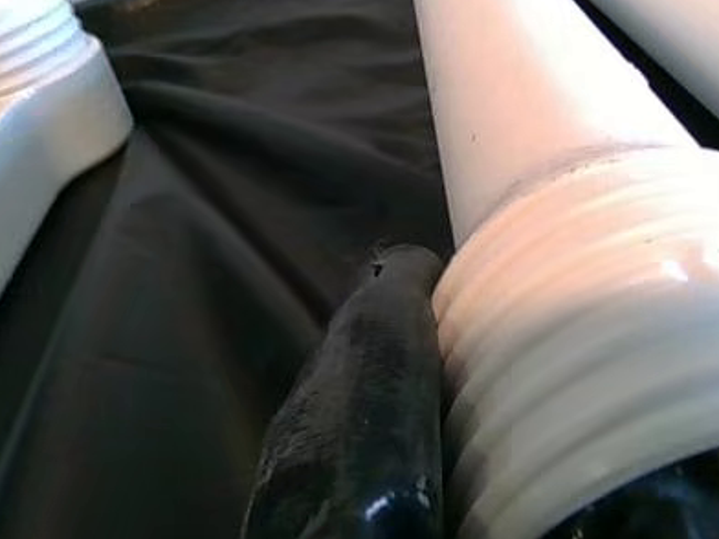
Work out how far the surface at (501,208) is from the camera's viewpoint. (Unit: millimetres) 83
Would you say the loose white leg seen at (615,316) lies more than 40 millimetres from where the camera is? yes
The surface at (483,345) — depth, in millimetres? 69
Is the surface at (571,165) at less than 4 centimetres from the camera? no
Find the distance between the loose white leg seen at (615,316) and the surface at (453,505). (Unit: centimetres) 2.2
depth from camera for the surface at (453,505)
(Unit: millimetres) 65
